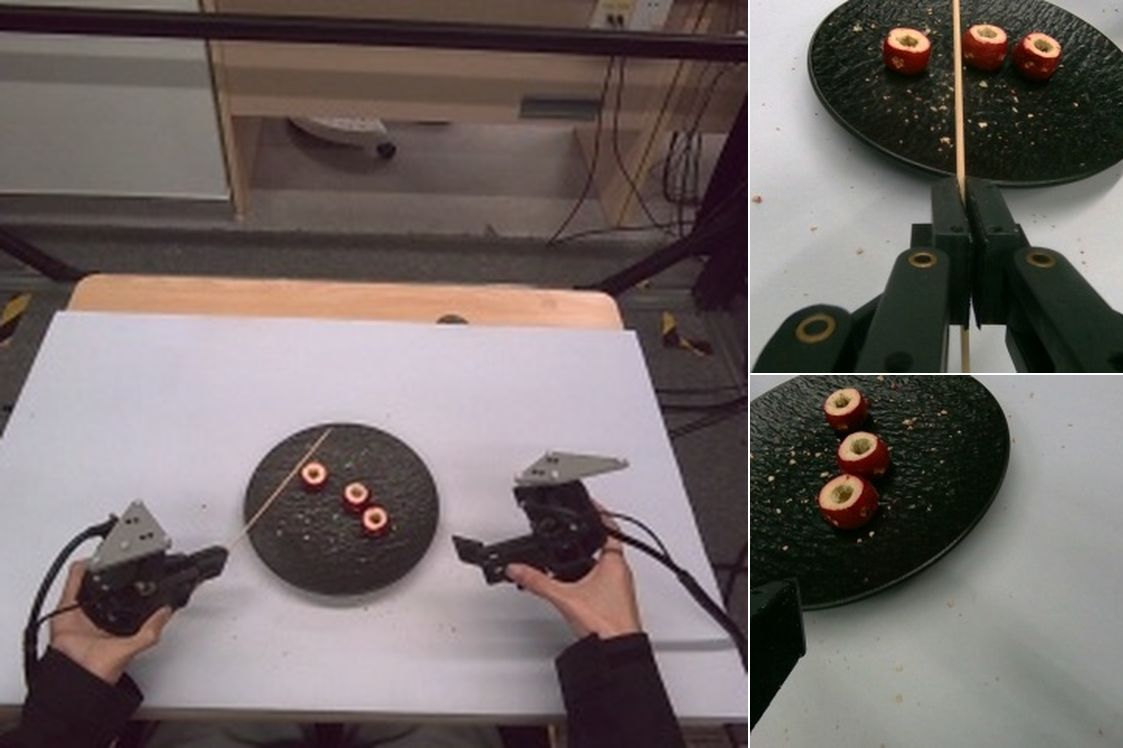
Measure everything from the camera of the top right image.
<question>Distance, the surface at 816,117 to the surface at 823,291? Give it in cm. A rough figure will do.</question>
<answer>Around 10 centimeters</answer>
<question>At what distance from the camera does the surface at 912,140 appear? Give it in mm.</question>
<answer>Around 169 millimeters</answer>
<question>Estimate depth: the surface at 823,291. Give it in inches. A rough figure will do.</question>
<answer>Around 5 inches</answer>
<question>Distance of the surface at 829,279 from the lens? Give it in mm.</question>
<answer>Around 139 millimeters</answer>
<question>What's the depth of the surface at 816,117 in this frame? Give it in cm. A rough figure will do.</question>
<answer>Around 19 centimeters</answer>
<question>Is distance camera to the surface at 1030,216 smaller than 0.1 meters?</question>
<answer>No</answer>
